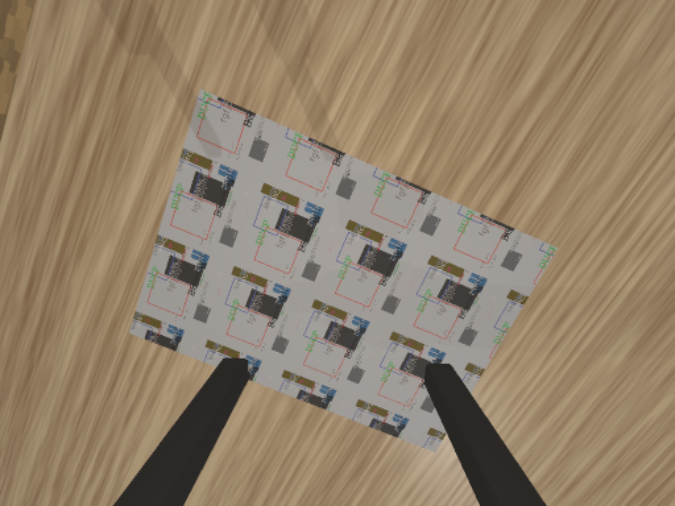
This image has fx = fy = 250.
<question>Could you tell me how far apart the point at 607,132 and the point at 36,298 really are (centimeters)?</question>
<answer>Around 47.3 cm.</answer>
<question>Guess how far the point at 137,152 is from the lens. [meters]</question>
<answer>Around 0.192 m.</answer>
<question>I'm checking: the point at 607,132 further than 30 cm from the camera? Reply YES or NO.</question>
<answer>NO.</answer>
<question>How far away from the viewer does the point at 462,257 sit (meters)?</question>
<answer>Around 0.201 m.</answer>
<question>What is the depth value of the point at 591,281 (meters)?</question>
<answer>Around 0.202 m.</answer>
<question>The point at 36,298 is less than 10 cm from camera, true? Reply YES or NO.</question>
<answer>NO.</answer>
